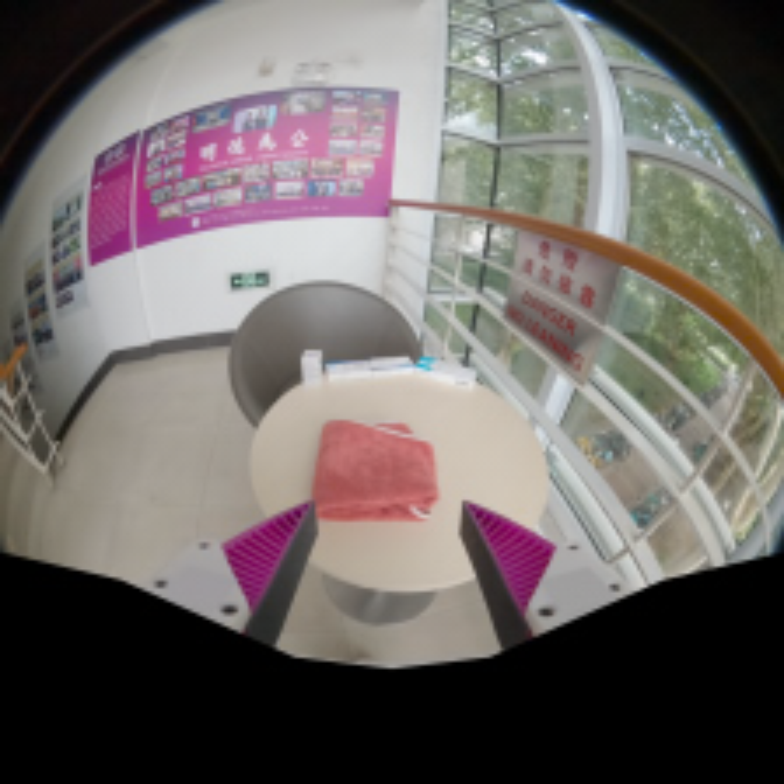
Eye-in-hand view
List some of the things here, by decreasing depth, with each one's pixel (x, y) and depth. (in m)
1. green exit sign: [239, 281], 2.145 m
2. gray chair: [334, 320], 1.314 m
3. long white box: [383, 365], 0.781 m
4. small white box: [313, 358], 0.689 m
5. red towel: [365, 474], 0.473 m

